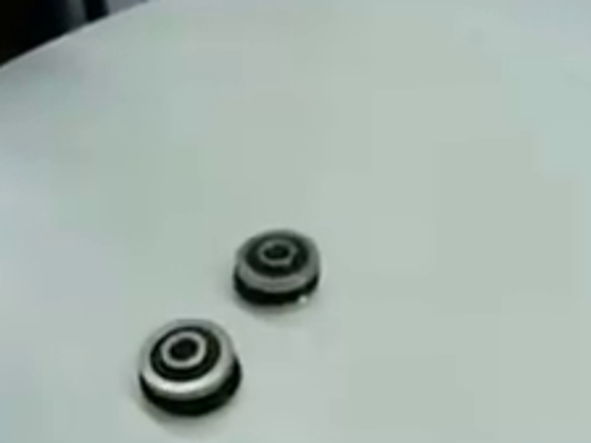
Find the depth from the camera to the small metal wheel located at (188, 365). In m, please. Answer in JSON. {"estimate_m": 0.228}
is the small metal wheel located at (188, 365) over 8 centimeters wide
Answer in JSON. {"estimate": false}
